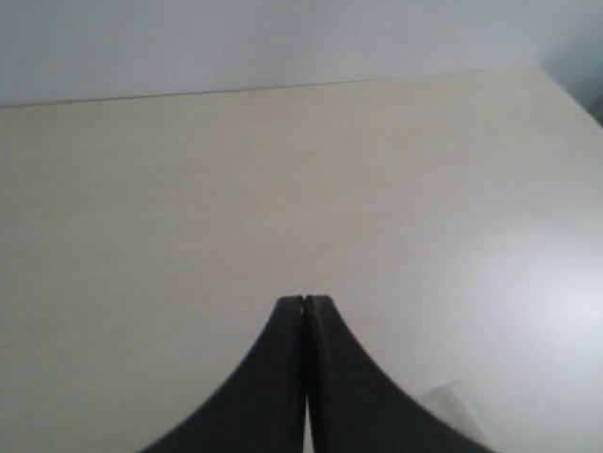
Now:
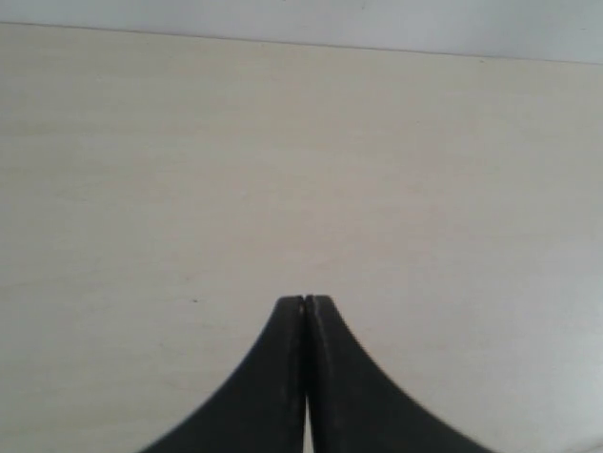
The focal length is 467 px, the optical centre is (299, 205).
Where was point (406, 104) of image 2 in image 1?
[184, 143]
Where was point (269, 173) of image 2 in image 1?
[33, 246]
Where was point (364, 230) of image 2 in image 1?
[151, 282]
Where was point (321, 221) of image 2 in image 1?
[101, 285]
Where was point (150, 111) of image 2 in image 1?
out of view
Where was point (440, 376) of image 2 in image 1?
hidden
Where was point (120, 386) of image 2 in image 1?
out of view
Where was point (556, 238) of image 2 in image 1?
[336, 244]
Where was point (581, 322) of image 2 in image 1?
[363, 315]
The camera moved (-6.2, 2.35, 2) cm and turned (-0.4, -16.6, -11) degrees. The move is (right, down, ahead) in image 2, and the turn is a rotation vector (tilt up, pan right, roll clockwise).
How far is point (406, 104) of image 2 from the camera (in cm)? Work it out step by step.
Same point in image 1: (184, 143)
Lens distortion: small
With the camera's turn undone = (184, 143) rotated by (0.4, 16.6, 11) degrees = (335, 134)
Disparity in x = 335 - 406 = -71 px
Pixels from centre = 335 - 299 = 36 px
Depth = (focal length · move right - pixels from centre · move ahead) / disparity = (467 · (-6.2) - 36 · 2) / (-71) = (-2895.4 - 72) / (-71) = -2967.4 / (-71) = 41.8 cm
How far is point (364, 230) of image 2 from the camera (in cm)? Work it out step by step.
Same point in image 1: (151, 282)
Lens distortion: small
With the camera's turn undone = (151, 282) rotated by (0.4, 16.6, 11) degrees = (279, 259)
Disparity in x = 279 - 364 = -85 px
Pixels from centre = 279 - 299 = -20 px
Depth = (focal length · move right - pixels from centre · move ahead) / disparity = (467 · (-6.2) - (-20) · 2) / (-85) = (-2895.4 - (-40)) / (-85) = -2855.4 / (-85) = 33.6 cm
